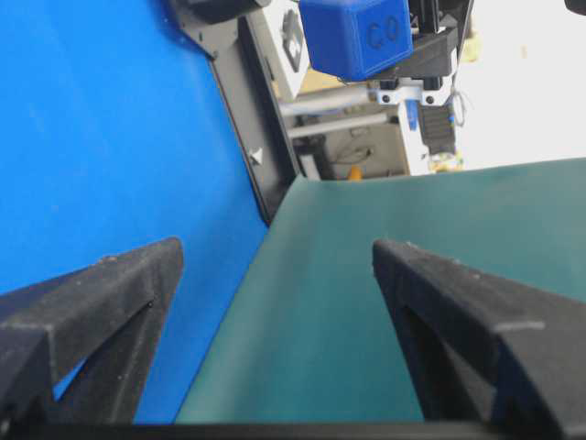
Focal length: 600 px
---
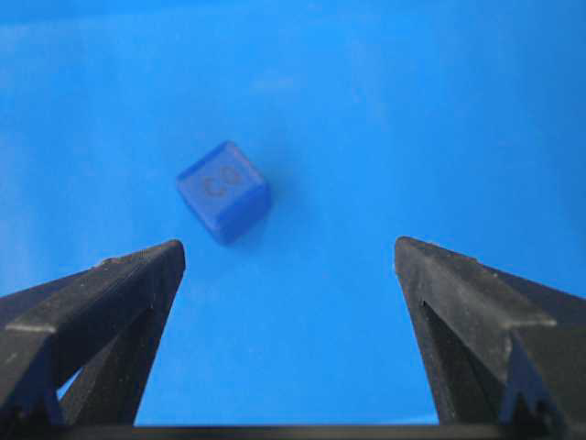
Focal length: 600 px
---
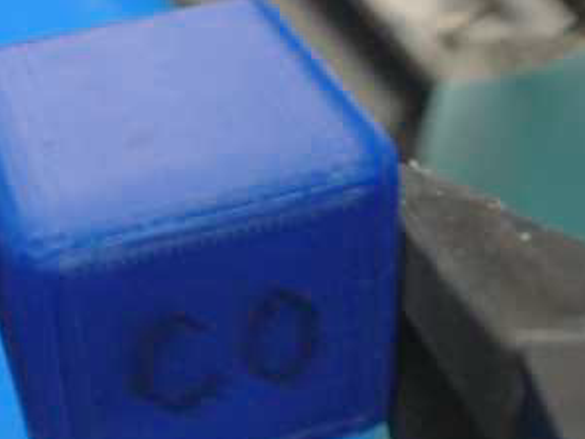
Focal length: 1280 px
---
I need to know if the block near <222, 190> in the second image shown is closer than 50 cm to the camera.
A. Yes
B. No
A. Yes
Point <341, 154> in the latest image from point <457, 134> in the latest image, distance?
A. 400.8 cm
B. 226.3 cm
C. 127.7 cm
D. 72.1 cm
D. 72.1 cm
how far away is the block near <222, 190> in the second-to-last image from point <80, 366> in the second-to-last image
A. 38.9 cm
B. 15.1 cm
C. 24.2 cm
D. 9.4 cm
C. 24.2 cm
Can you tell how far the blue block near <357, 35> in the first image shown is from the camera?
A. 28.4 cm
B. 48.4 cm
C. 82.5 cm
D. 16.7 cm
A. 28.4 cm
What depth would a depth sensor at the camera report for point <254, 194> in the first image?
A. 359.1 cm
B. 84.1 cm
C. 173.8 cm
B. 84.1 cm
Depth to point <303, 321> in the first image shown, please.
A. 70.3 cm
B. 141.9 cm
A. 70.3 cm
